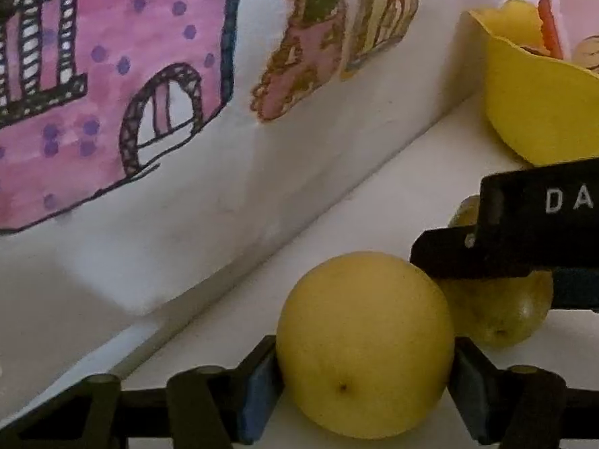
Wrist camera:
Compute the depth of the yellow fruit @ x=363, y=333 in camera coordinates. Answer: Around 122 millimeters
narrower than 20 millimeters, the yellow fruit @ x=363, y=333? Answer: No
